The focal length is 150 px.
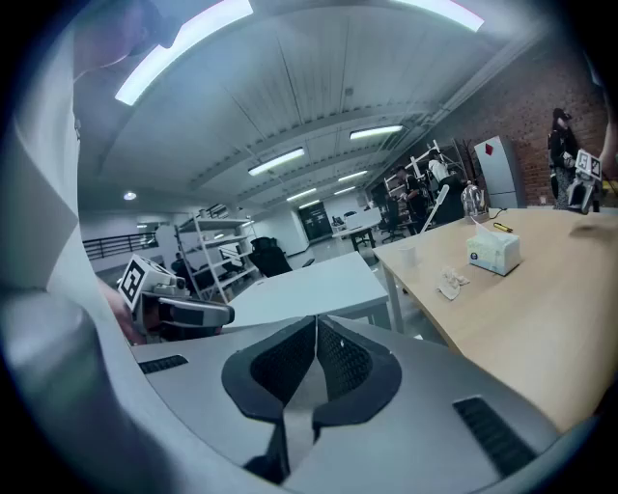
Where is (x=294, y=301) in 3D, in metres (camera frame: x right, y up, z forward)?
(-0.080, -0.204, 0.522)

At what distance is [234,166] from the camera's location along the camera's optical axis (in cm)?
252.7

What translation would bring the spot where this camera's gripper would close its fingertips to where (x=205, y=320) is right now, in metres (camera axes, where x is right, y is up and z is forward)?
(-0.136, -0.043, 0.044)

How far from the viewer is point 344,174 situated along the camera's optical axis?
15.950ft

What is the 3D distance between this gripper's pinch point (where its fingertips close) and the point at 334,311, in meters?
0.332

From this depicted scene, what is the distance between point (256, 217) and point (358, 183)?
3973 millimetres

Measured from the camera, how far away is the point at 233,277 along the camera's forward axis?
108.49 inches

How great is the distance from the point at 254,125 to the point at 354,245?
2.760 m

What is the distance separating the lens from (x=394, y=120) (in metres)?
2.463

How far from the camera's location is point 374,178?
484.6 centimetres

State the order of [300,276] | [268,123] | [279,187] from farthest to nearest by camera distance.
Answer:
[279,187]
[268,123]
[300,276]

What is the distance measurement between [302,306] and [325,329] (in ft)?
1.338

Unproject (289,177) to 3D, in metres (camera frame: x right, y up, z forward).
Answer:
(-0.815, 2.160, 4.223)

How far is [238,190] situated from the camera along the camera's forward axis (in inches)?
156.14

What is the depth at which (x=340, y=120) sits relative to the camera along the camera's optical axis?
2.196 meters

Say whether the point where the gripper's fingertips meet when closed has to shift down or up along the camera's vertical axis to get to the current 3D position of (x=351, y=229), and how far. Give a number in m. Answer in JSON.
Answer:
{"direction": "up", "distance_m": 0.389}

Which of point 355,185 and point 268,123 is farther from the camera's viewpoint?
point 355,185

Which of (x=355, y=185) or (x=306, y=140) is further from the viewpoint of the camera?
(x=355, y=185)

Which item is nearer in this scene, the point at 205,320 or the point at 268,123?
the point at 205,320

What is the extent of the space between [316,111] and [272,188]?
3013mm

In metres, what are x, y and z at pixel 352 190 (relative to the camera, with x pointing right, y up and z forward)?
(1.350, 2.046, 5.022)

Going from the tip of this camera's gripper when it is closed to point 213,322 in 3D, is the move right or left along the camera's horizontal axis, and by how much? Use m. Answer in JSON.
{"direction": "left", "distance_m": 0.125}

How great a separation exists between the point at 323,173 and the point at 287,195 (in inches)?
59.36

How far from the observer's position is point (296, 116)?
2000 millimetres

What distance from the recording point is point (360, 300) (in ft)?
1.306

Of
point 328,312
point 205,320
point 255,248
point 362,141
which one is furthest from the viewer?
point 362,141

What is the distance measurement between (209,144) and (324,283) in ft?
9.569
